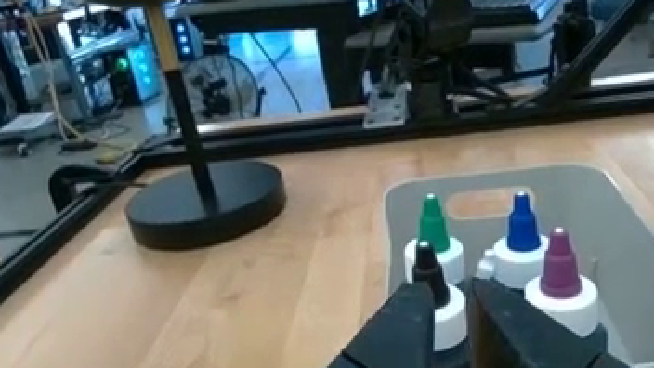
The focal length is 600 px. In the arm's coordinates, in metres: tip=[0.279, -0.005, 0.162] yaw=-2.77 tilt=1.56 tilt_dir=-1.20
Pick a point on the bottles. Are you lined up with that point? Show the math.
Bottles: pixel (504, 262)
Where the gripper would land, going straight down: below the picture
Error right in the picture ≈ 0.034 m
Error up in the picture ≈ 0.142 m
Picture right, in the arm's axes = (cos(yaw), sin(yaw)) = (cos(-2.77), sin(-2.77)) = (-0.932, -0.363)
Picture up, in the arm's axes = (-sin(yaw), cos(yaw)) = (0.363, -0.932)
Move = error right × picture right + error up × picture up = 0.034 × (-0.932, -0.363) + 0.142 × (0.363, -0.932) = (0.020, -0.145) m
New position = tip + move = (0.279, -0.005) + (0.020, -0.145) = (0.299, -0.150) m
Length of the move = √(0.020² + (-0.145)²) = 0.146 m
Lined up (within 0.02 m)? 0.146 ≥ 0.02, so no
